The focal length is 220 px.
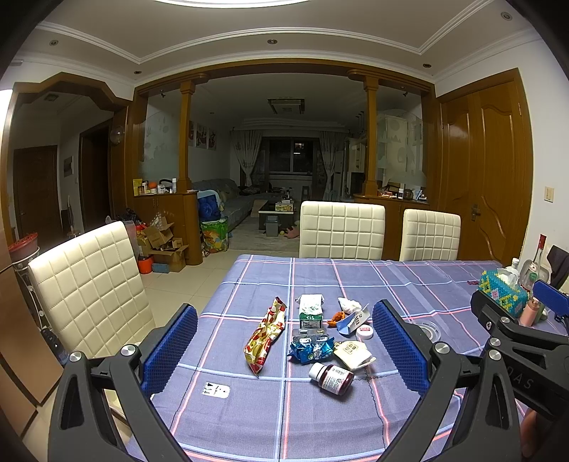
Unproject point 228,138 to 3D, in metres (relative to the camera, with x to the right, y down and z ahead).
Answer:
(-1.489, -2.723, 5.211)

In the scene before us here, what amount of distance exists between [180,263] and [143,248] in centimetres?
48.6

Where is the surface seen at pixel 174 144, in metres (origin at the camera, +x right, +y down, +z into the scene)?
(-1.508, -1.319, 2.498)

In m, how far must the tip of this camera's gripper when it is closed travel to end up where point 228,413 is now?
0.266

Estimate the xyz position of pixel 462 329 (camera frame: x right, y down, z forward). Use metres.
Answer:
(0.458, 0.226, 0.389)

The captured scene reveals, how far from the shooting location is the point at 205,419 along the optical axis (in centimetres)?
22.7

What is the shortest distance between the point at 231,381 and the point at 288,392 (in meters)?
0.098

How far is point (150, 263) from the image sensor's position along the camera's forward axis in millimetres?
2178

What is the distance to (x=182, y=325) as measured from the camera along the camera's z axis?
9.4 centimetres

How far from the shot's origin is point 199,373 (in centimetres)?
31.6

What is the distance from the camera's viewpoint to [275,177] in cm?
524.9

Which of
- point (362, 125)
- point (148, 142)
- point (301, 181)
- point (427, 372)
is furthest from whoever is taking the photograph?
point (301, 181)

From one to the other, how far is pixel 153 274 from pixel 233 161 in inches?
160.53

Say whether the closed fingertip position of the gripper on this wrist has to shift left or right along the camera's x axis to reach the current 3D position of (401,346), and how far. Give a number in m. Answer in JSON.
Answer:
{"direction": "right", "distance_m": 0.055}

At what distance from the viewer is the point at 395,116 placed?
222.9 centimetres

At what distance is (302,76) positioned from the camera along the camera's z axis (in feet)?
7.775

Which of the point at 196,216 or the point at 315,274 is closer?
the point at 315,274

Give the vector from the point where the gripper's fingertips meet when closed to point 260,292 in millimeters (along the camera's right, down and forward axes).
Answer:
(-66, 107, 464)

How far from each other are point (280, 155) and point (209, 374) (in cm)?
533.1

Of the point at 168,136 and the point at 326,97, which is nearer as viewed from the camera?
the point at 168,136

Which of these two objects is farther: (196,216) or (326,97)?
(326,97)

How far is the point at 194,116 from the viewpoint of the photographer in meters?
3.465

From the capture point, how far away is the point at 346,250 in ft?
3.165

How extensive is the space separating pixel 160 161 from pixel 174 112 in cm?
80.0

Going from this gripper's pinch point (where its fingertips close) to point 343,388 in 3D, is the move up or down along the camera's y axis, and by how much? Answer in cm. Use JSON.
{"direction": "down", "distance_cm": 19.0}

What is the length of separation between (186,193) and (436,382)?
2517mm

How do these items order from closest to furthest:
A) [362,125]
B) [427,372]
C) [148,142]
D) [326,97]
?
[427,372]
[148,142]
[326,97]
[362,125]
